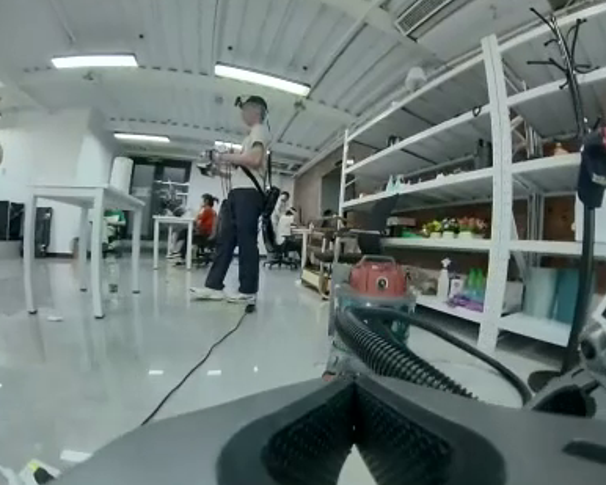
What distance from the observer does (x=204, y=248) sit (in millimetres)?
4325

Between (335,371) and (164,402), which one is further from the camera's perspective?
(335,371)

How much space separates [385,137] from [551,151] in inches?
72.87

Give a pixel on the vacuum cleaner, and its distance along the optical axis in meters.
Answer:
(379, 281), 0.783 meters

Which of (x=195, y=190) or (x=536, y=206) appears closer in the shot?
(x=536, y=206)

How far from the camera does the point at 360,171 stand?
2.778 metres

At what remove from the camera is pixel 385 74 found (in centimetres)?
281.5

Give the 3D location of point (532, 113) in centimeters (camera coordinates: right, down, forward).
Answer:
(136.0, -84.0, 93.9)

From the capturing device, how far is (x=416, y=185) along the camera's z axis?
1681mm

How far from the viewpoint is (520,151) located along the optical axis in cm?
134.6

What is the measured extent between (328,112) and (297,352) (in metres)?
4.075

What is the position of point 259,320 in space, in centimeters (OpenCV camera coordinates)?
(-28.9, 50.5, 150.4)

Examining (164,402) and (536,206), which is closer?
(164,402)

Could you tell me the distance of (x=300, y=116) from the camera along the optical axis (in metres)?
4.387

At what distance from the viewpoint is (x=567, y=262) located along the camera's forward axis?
1.012 m

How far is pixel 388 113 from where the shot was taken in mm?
2127

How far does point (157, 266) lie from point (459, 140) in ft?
14.135

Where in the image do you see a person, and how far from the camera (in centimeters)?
(244, 207), 191.2 centimeters

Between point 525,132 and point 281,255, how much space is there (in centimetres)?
420.1
